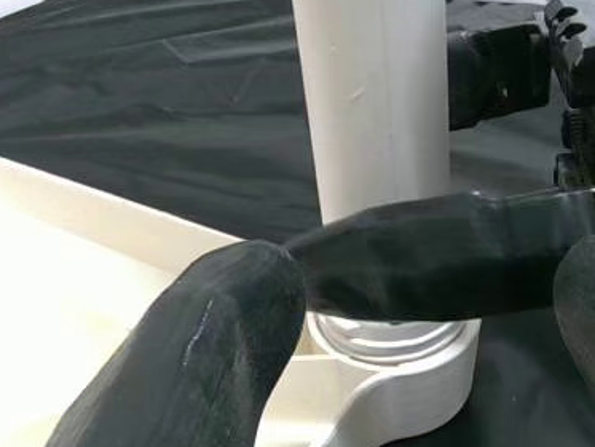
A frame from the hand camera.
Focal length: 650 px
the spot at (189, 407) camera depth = 2.5 inches.
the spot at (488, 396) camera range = 8.5 inches.
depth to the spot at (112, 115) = 20.1 inches.
